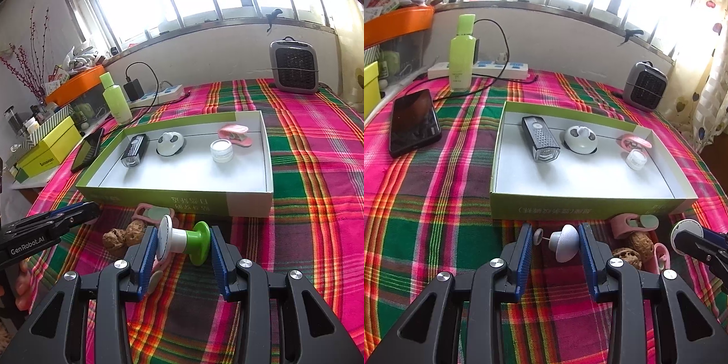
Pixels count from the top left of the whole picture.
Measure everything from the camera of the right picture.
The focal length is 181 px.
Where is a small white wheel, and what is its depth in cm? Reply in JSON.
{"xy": [538, 235], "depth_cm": 12.1}
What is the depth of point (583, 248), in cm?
9.9
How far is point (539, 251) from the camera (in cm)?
13.5
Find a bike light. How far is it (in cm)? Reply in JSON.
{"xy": [541, 138], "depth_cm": 18.8}
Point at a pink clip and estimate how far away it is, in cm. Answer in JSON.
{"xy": [636, 141], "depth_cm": 24.6}
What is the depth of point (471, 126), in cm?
21.2
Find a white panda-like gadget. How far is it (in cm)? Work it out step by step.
Position in the image: (580, 140)
Endpoints: (563, 140), (597, 140)
Apparent size = 597 − 563 = 34 px
Actual size ≈ 4.3 cm
Depth = focal length × actual size ÷ apparent size = 181 × 4.3 ÷ 34 = 22.9 cm
